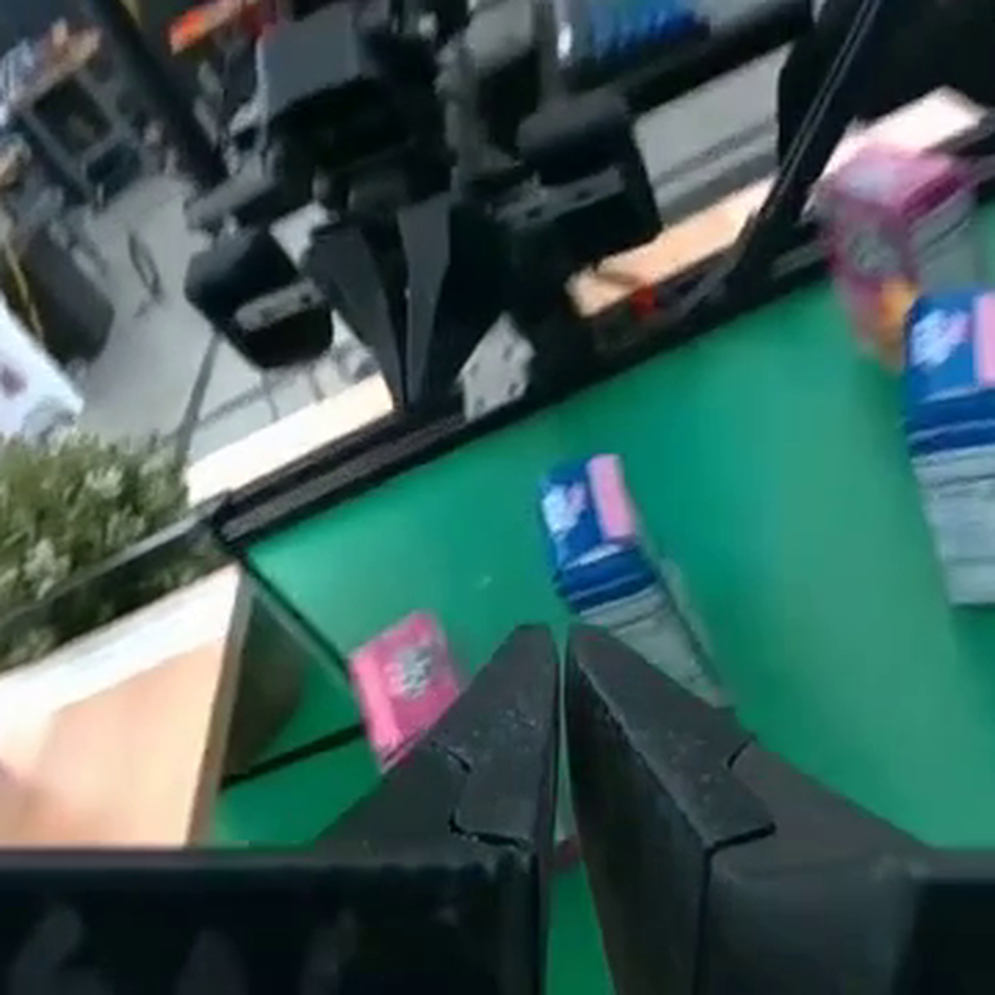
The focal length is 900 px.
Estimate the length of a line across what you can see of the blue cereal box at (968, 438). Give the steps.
Actual size ~ 13.8 cm
Edge pixels: (947, 294), (994, 603)
Size in the image = sqrt((994 - 947)**2 + (603 - 294)**2) = 313 px
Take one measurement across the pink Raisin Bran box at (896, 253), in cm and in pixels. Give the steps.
Actual size ~ 7.9 cm
Edge pixels: (832, 271), (973, 233)
Size in the image = sqrt((973 - 832)**2 + (271 - 233)**2) = 146 px
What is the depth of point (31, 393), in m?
3.522
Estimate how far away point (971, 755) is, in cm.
36.1
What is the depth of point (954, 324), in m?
0.352
